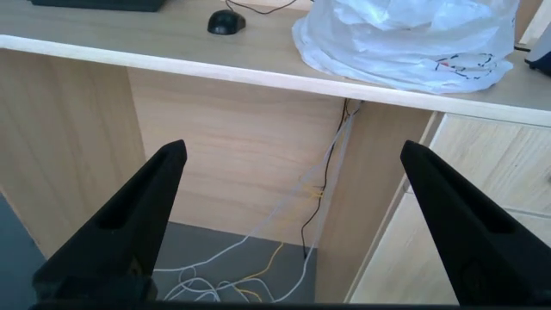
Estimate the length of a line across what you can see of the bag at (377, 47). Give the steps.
Real size ≈ 25.3 cm
Endpoints: (296, 47), (513, 47)
Apparent size = 513 − 296 = 217 px
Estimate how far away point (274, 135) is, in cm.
92.0
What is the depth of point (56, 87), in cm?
65.0
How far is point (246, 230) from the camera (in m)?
1.229
